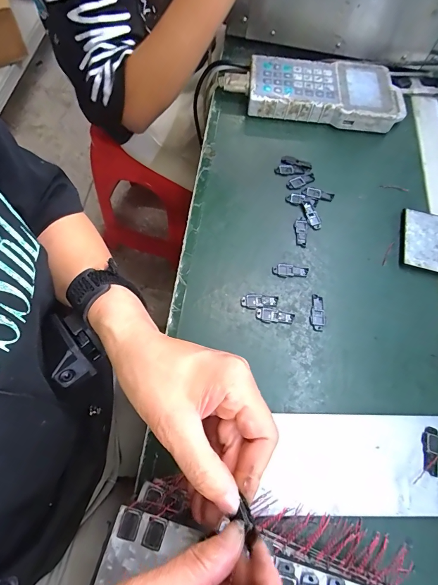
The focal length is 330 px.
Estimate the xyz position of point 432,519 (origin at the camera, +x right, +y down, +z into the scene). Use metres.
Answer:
(0.182, 0.194, 0.281)

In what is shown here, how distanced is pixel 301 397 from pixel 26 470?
0.234 m

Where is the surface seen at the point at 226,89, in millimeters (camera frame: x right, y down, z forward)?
(11, -284, 462)

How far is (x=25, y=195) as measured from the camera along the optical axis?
0.861 feet

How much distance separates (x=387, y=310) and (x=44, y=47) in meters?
1.688

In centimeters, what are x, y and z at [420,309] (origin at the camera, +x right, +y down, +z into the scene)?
(22.5, 1.9, 36.7)

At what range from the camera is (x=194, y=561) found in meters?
0.170

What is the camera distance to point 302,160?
0.433 m

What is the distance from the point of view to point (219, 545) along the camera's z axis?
0.578 feet

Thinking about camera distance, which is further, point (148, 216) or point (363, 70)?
point (148, 216)

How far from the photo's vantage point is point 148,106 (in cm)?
55.2

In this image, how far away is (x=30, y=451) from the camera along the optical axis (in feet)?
0.761

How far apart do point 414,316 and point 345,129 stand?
0.275 metres

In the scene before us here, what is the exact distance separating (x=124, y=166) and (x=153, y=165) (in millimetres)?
134

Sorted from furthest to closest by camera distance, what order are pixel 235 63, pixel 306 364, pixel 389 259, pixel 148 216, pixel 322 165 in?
pixel 148 216 → pixel 235 63 → pixel 322 165 → pixel 389 259 → pixel 306 364

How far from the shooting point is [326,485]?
0.948 feet

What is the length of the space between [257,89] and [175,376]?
1.358 feet

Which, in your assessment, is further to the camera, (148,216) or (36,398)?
(148,216)

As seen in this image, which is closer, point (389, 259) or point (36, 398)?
point (36, 398)

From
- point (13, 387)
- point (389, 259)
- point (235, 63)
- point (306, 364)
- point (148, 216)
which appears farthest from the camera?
point (148, 216)

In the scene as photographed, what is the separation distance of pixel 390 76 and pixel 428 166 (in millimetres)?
154

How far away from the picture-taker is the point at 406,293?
373mm

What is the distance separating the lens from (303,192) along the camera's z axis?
16.33 inches
